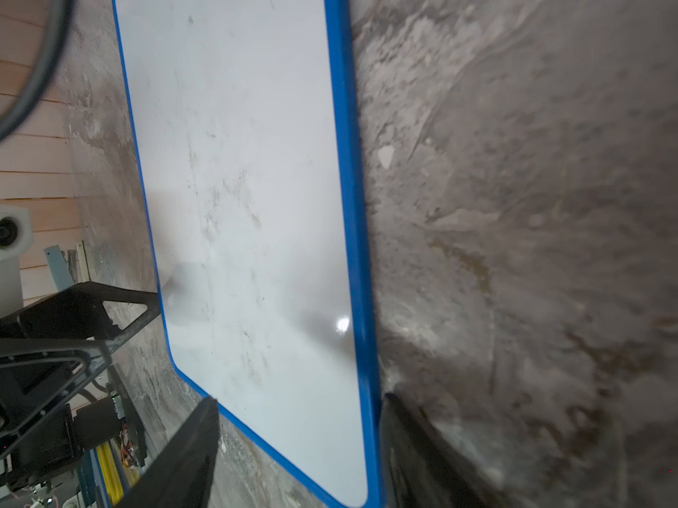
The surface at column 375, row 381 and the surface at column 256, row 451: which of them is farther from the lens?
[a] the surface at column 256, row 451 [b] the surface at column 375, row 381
a
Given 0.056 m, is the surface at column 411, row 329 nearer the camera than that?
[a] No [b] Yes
a
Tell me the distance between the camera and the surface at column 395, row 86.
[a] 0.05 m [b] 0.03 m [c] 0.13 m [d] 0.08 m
d
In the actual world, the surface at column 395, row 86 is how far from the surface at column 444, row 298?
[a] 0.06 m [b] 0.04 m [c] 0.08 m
a
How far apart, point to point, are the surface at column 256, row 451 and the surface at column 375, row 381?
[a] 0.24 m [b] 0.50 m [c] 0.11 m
c
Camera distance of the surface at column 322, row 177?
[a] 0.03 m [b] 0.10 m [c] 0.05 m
b
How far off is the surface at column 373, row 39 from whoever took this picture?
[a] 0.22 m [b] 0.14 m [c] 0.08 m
c
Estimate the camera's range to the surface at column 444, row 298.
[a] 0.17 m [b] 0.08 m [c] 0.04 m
b
